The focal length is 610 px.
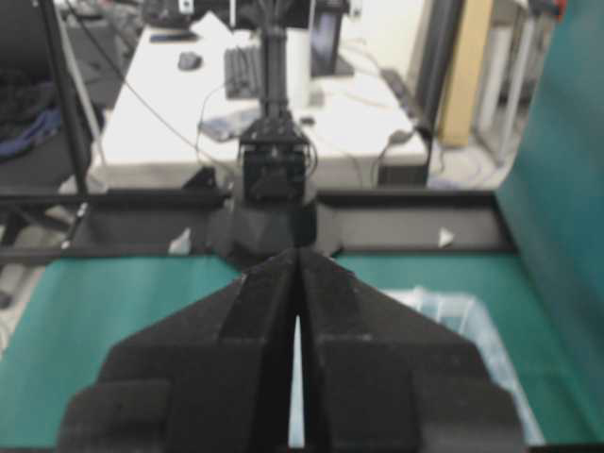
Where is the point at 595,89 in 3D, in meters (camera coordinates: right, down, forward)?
(0.246, -0.121, 0.506)

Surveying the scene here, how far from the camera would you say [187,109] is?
1.048m

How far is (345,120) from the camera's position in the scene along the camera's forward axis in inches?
39.85

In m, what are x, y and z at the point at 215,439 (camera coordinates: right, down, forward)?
(-0.010, 0.026, 0.077)

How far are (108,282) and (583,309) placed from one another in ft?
1.575

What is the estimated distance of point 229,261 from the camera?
664 mm

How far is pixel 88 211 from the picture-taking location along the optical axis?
77.1 centimetres

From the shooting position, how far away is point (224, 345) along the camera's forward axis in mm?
89

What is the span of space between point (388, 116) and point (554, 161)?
18.33 inches

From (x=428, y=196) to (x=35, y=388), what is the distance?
0.507m

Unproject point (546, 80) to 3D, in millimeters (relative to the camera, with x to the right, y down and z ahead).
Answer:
(247, -154, 608)

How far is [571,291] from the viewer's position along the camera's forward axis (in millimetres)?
562

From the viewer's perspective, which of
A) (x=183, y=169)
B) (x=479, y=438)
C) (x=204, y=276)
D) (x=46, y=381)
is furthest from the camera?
(x=183, y=169)

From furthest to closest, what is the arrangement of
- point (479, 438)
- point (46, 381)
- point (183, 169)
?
point (183, 169) > point (46, 381) > point (479, 438)

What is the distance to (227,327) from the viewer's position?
0.097m

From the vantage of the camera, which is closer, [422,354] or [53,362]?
[422,354]

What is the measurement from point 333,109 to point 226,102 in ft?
0.610

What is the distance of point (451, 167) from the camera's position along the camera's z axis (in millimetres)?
2635

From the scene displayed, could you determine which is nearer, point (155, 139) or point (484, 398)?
point (484, 398)

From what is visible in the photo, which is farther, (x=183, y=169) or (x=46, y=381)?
(x=183, y=169)

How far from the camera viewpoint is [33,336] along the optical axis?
0.607 m

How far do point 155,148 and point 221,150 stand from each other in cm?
10.0

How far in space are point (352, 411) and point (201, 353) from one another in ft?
0.075
